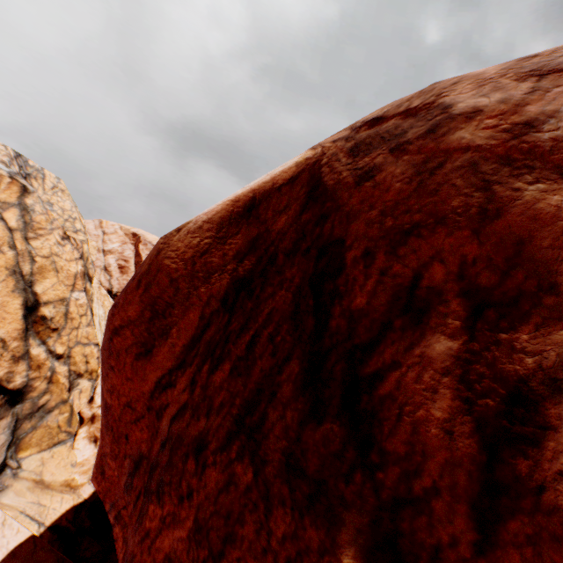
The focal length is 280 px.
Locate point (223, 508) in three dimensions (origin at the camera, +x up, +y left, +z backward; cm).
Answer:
(-168, 43, -209)

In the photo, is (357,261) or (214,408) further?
(214,408)

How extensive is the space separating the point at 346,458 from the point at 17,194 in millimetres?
23518

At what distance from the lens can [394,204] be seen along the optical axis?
6.28 ft

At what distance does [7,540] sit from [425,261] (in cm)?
1456

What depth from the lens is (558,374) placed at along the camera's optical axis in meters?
1.29

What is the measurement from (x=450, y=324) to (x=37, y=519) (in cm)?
2261

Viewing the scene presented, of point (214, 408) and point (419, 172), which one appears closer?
point (419, 172)

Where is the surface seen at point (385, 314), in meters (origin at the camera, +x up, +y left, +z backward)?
(-0.21, -0.67, -1.81)

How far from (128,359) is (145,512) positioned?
5.19 feet

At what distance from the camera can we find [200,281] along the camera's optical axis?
2.92 meters

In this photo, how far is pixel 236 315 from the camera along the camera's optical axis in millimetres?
2695

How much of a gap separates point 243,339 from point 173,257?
118 cm

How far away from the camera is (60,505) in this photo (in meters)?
16.0

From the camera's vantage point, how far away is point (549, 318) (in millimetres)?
1376

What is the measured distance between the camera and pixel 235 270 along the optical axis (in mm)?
2795

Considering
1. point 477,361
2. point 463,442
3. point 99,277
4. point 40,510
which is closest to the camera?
point 463,442

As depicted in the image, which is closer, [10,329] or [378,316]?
[378,316]

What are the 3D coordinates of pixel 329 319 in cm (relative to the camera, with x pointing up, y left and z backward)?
(-28, -35, -208)

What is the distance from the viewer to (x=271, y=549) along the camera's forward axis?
5.82 feet

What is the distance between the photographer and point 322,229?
2279 millimetres

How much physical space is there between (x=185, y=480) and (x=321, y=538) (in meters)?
1.41

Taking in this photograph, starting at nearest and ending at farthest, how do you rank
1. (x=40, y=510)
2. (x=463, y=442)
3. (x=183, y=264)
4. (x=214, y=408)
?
(x=463, y=442)
(x=214, y=408)
(x=183, y=264)
(x=40, y=510)
